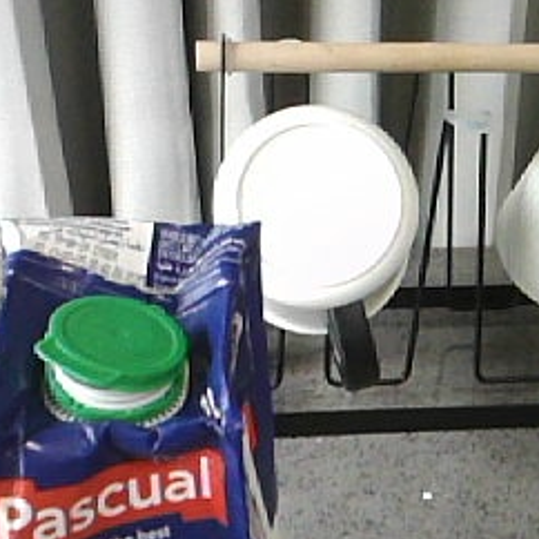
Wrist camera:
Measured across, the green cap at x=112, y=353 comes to 1.2 inches.
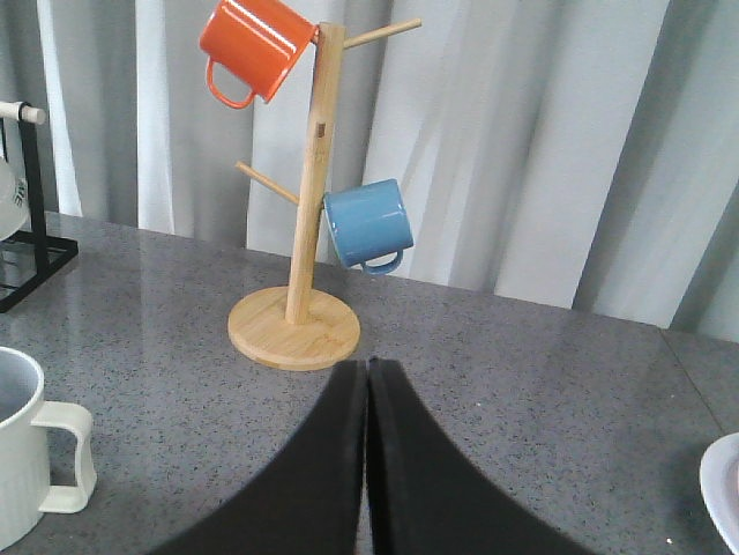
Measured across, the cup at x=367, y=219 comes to 2.6 inches.
